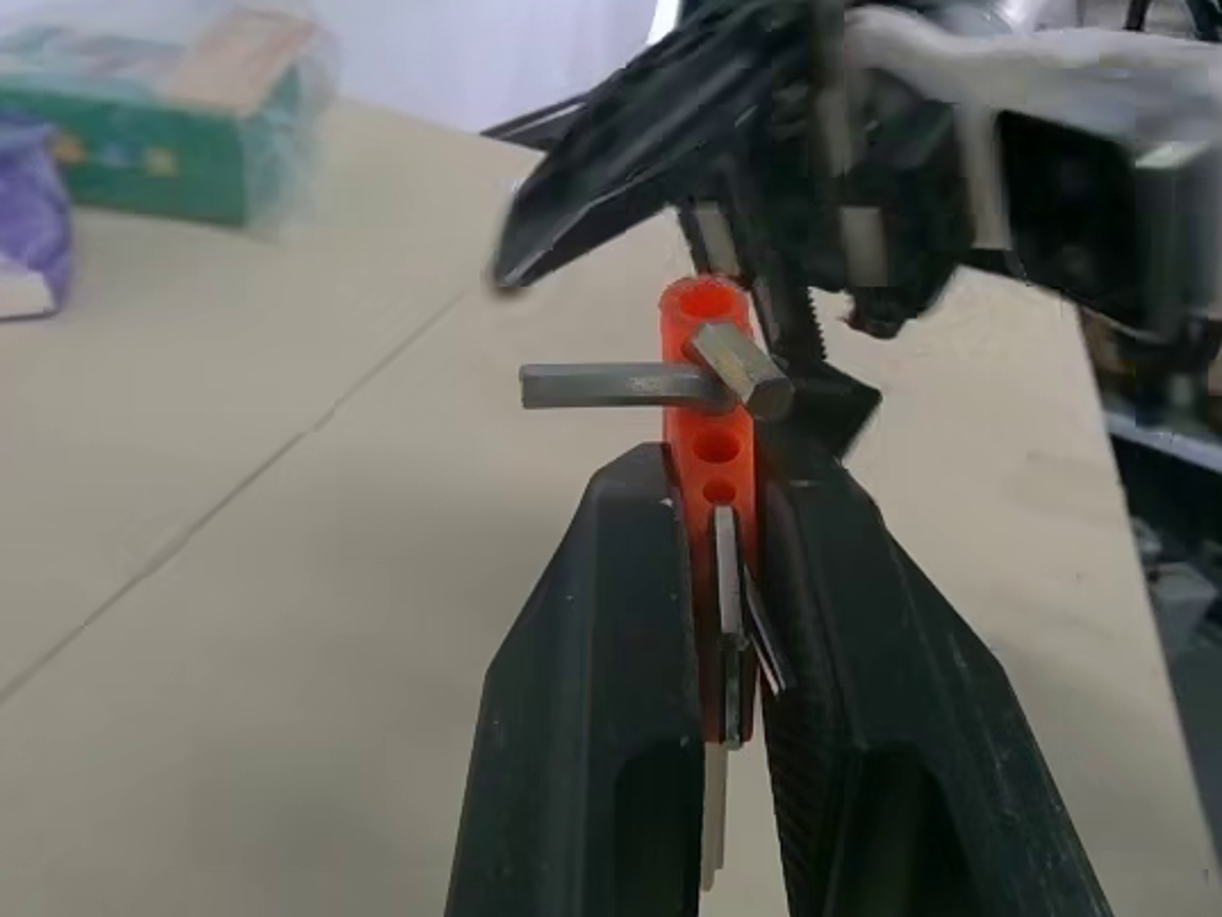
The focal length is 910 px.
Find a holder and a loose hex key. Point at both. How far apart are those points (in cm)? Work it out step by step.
Holder: pixel (683, 419), depth ≈ 8.5 cm
Loose hex key: pixel (615, 390), depth ≈ 8.9 cm
Gap in the image plane ≈ 0.7 cm
Depth gap = 8.9 - 8.5 = 0.4 cm
Distance = sqrt(gap in the image plane^2 + depth gap^2) = sqrt(0.7^2 + 0.4^2) = 0.8 cm
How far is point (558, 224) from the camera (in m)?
0.141
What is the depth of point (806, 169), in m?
0.179
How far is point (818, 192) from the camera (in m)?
0.179
